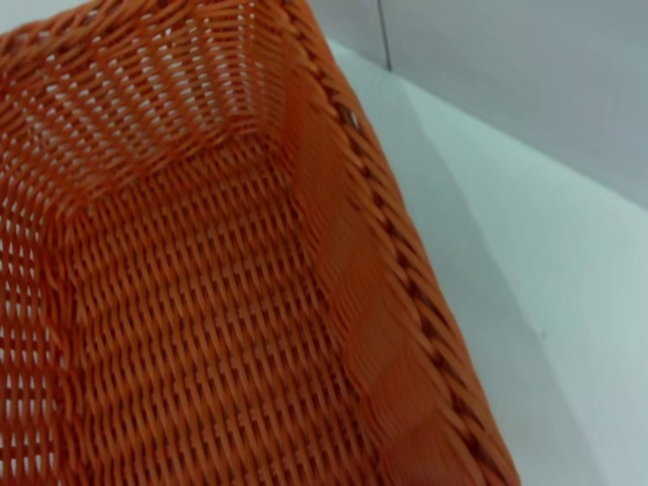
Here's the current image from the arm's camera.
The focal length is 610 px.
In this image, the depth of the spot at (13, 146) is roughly 11.8 inches.
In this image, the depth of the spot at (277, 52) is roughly 11.2 inches.
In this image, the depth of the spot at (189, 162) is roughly 13.4 inches.
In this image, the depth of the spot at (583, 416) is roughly 9.8 inches.
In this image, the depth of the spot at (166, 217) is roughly 12.9 inches.
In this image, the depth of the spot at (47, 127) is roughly 11.8 inches.
